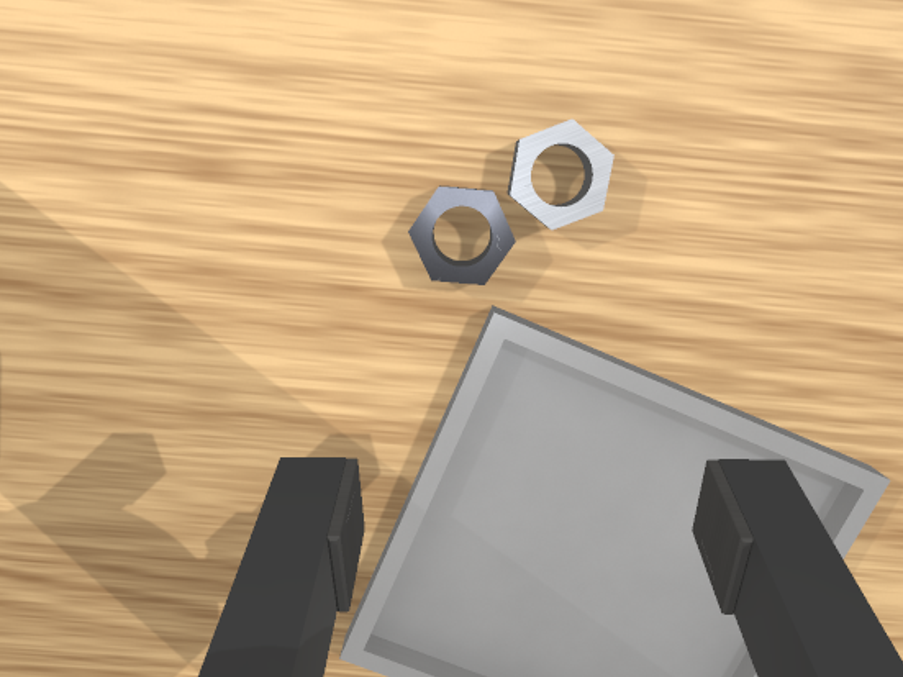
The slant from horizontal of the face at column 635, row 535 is 0 deg.
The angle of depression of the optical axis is 77 deg.
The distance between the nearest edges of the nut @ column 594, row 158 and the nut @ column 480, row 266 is 4 millimeters.
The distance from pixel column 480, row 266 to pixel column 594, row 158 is 52 millimeters.
